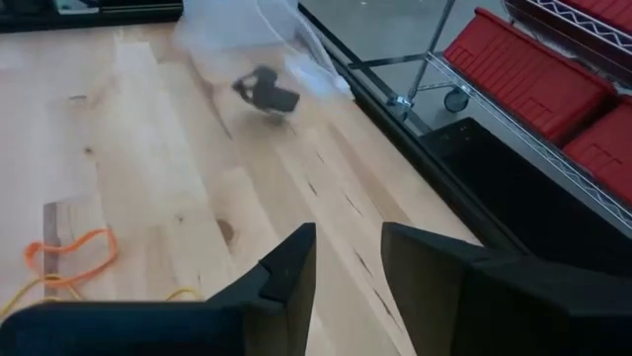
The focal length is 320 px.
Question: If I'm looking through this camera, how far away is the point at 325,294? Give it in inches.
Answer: roughly 10.3 inches

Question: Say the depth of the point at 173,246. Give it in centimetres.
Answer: roughly 26.9 centimetres

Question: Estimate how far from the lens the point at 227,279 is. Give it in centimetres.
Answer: roughly 25.7 centimetres

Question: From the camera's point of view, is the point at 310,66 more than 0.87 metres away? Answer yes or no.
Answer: no

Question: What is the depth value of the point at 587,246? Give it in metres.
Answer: roughly 0.530 metres

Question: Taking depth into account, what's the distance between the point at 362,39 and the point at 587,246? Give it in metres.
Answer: roughly 2.022 metres

